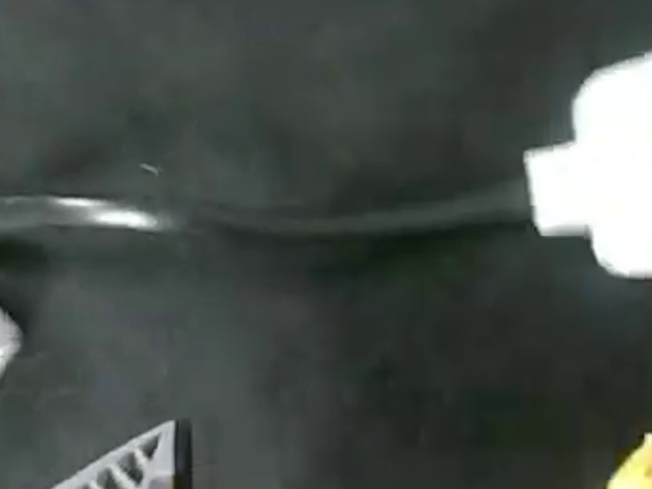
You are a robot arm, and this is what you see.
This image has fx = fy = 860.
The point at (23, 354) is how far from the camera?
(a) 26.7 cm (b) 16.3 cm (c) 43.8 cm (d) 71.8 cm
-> (b) 16.3 cm
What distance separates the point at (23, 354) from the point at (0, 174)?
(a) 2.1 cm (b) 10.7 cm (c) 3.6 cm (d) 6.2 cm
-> (c) 3.6 cm
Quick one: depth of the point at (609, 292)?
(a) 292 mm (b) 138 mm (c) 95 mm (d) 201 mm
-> (b) 138 mm
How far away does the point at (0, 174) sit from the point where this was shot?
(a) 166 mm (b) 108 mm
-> (a) 166 mm
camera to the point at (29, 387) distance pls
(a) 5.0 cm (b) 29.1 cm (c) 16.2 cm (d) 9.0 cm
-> (c) 16.2 cm
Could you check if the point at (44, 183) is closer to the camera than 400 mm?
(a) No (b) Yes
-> (b) Yes
